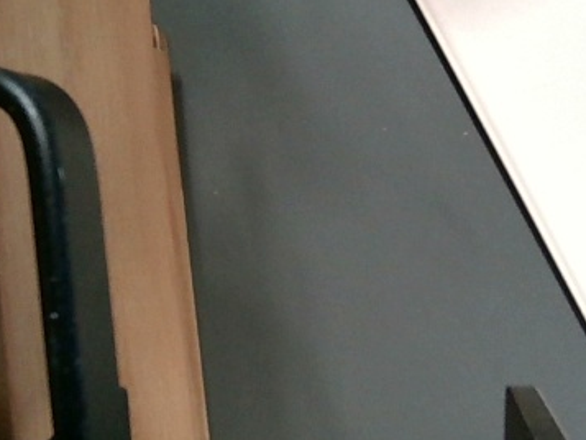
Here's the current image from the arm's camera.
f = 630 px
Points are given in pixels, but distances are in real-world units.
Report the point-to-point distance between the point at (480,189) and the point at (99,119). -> Estimated: 221 millimeters.
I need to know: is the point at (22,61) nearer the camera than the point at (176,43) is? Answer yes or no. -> yes
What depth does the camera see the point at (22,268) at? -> Roughly 167 millimeters.
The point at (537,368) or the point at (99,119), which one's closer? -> Going with the point at (99,119).
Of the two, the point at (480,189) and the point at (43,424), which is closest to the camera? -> The point at (43,424), I think.
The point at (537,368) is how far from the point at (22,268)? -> ~291 millimeters
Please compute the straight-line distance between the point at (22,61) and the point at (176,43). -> Approximately 227 millimeters.
